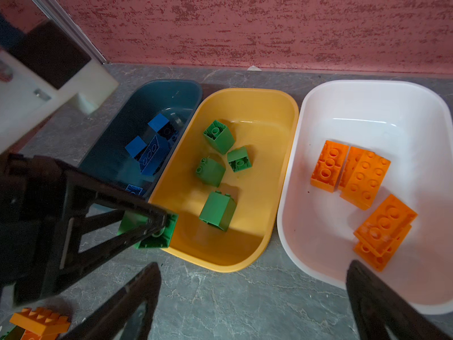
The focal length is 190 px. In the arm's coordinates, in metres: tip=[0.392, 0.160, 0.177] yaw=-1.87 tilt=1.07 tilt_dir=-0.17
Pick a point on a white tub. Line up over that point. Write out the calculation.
White tub: at (394, 88)
Spot straight below the gripper: (280, 289)
Gap right in the picture ≈ 0.176 m
Gap up in the picture ≈ 0.208 m
Picture right, in the arm's axes = (cos(yaw), sin(yaw)) = (cos(-1.87), sin(-1.87)) = (-0.295, -0.956)
Picture up, in the arm's axes = (-sin(yaw), cos(yaw)) = (0.956, -0.295)
Move = gap right × picture right + gap up × picture up = 0.176 × (-0.295, -0.956) + 0.208 × (0.956, -0.295) = (0.147, -0.230) m
Target = tip + move = (0.392, 0.160) + (0.147, -0.230) = (0.539, -0.070) m
Distance to move = √(0.147² + (-0.230)²) = 0.273 m
Lined up before the move (within 0.02 m)? 0.273 ≥ 0.02, so no
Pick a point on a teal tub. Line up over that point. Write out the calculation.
Teal tub: at (170, 88)
Spot straight below the gripper: (280, 289)
Gap right in the picture ≈ -0.184 m
Gap up in the picture ≈ 0.324 m
Picture right, in the arm's axes = (cos(yaw), sin(yaw)) = (cos(-1.87), sin(-1.87)) = (-0.295, -0.956)
Picture up, in the arm's axes = (-sin(yaw), cos(yaw)) = (0.956, -0.295)
Move = gap right × picture right + gap up × picture up = -0.184 × (-0.295, -0.956) + 0.324 × (0.956, -0.295) = (0.364, 0.080) m
Target = tip + move = (0.392, 0.160) + (0.364, 0.080) = (0.756, 0.240) m
Distance to move = √(0.364² + 0.080²) = 0.373 m
Lined up before the move (within 0.02 m)? 0.373 ≥ 0.02, so no
